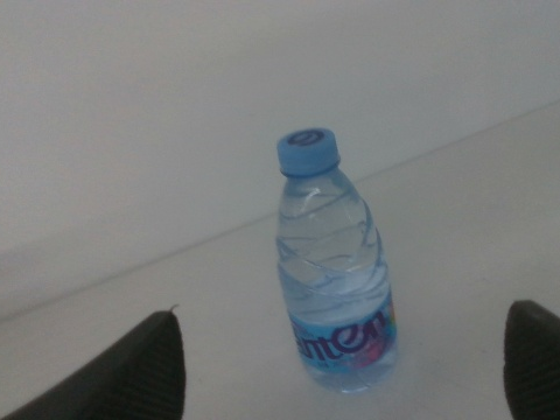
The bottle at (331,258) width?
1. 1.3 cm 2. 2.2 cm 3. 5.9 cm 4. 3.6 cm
3
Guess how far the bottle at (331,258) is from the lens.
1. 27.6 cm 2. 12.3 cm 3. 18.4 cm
1
